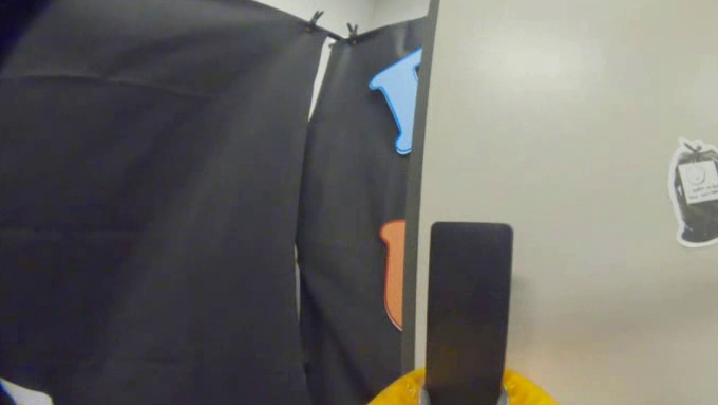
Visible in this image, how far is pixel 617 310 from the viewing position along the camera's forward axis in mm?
105

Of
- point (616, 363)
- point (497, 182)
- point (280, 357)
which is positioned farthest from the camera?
point (280, 357)

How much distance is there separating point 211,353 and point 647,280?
52.4 cm

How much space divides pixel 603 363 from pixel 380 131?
440mm

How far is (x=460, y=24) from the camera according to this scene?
19.1 cm

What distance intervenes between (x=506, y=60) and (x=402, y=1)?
146.1 centimetres

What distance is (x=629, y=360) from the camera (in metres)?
0.10

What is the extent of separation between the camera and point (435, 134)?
0.592 feet

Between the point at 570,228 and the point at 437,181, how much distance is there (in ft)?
0.24

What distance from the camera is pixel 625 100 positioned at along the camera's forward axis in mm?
119

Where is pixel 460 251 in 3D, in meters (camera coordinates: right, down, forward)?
(0.035, 0.019, 0.113)

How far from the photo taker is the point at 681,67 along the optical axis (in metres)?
0.10

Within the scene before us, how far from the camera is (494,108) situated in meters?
0.16

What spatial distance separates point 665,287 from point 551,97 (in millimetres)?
118

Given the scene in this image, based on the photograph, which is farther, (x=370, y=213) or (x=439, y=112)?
(x=370, y=213)

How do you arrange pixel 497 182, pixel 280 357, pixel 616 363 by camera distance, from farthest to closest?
pixel 280 357
pixel 497 182
pixel 616 363

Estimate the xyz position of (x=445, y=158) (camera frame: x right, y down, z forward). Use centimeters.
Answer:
(4.4, -2.7, 17.3)

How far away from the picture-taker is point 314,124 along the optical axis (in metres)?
0.54

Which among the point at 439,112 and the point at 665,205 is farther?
the point at 439,112

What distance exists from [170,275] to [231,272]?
0.10 m

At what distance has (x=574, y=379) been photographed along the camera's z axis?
0.11 metres

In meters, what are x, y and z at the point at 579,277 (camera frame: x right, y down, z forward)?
(0.093, 0.036, 0.119)
